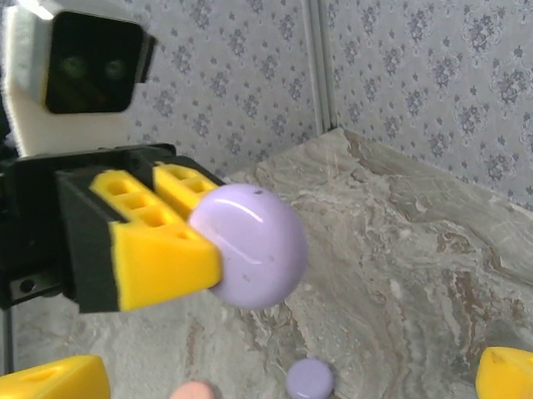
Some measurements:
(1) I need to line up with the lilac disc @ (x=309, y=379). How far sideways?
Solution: right 0.022 m
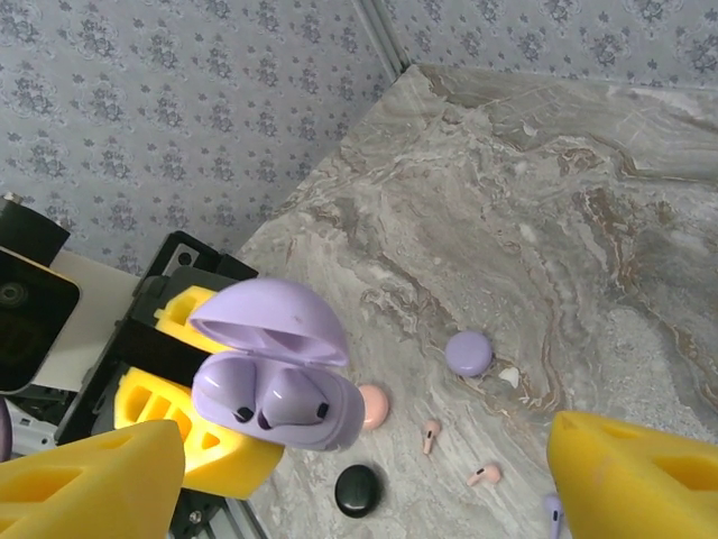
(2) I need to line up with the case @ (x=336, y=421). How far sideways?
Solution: left 0.007 m
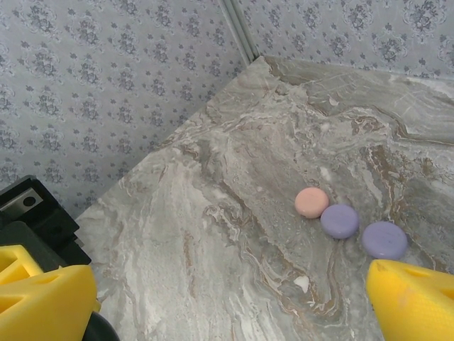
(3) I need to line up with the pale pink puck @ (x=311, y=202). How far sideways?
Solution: right 0.123 m
